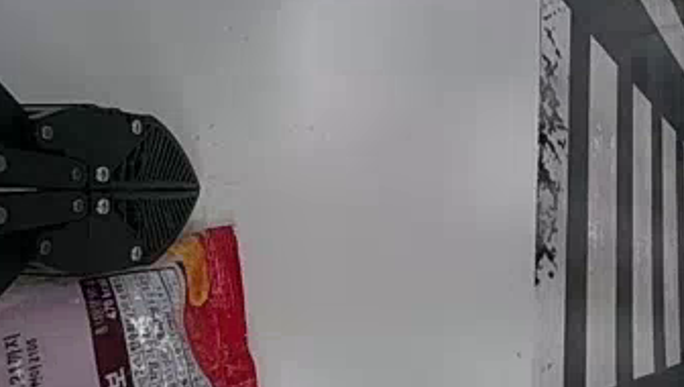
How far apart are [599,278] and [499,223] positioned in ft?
9.386

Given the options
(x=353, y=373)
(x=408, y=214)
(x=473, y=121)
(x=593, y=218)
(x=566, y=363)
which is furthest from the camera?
(x=593, y=218)

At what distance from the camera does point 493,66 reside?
17.03 inches

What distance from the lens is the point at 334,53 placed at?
0.945 ft

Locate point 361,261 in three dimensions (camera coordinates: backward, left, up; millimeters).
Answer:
(-296, -13, -45)

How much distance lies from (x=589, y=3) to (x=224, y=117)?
11.140 feet

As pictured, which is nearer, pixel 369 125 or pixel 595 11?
pixel 369 125

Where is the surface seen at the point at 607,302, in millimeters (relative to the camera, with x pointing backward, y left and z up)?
(-2910, -1719, -706)

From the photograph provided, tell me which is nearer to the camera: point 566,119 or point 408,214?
point 408,214

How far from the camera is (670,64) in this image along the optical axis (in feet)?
14.782

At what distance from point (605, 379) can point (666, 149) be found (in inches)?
100.95

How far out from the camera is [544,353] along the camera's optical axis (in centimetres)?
224.2

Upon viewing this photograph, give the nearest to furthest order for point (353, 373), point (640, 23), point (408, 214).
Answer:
point (353, 373) < point (408, 214) < point (640, 23)

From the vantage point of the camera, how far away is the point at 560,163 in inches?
97.47

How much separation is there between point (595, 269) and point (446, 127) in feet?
9.424

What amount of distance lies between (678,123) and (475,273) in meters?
5.479

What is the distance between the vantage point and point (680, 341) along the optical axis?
4.308 meters

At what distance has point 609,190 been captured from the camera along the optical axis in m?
3.045

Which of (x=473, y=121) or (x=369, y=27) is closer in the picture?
(x=369, y=27)

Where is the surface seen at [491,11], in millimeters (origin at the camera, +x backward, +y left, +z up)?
(-436, -147, 180)

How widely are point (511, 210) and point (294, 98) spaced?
0.275 m

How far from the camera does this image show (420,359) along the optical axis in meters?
0.334

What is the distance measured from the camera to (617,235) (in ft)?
10.236
